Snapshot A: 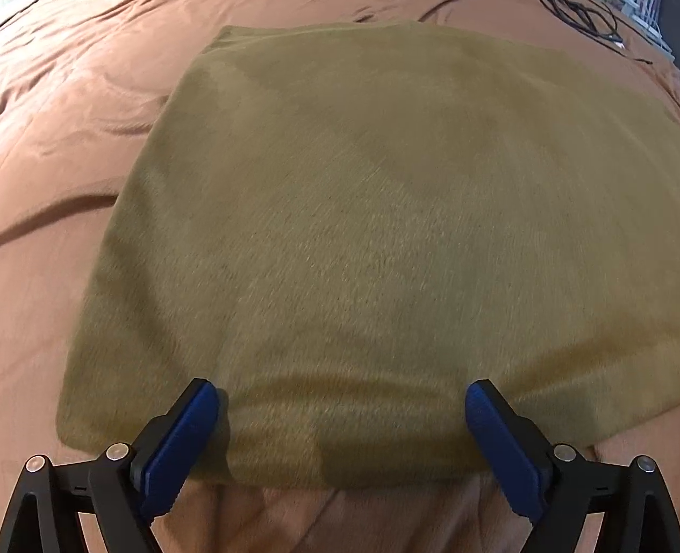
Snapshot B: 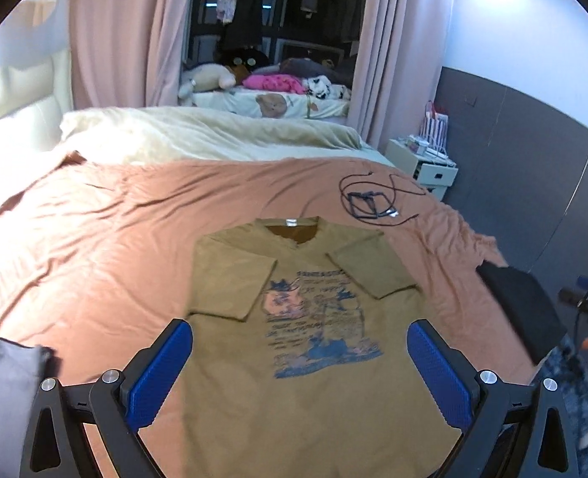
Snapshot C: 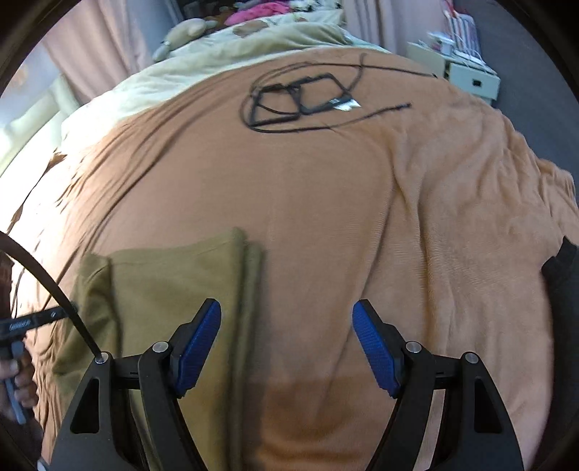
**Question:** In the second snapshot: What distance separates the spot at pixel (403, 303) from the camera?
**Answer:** The camera's distance to the spot at pixel (403, 303) comes out to 523 mm.

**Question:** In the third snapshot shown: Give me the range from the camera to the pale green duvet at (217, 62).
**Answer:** The pale green duvet at (217, 62) has a depth from the camera of 621 mm.

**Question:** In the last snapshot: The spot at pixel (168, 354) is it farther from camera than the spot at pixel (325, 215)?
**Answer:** no

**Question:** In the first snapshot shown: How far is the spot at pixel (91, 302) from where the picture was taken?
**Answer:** The depth of the spot at pixel (91, 302) is 111 mm.

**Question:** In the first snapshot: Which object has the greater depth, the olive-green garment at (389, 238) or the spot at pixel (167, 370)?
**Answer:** Of the pair the olive-green garment at (389, 238) and the spot at pixel (167, 370), the one farther out is the olive-green garment at (389, 238).

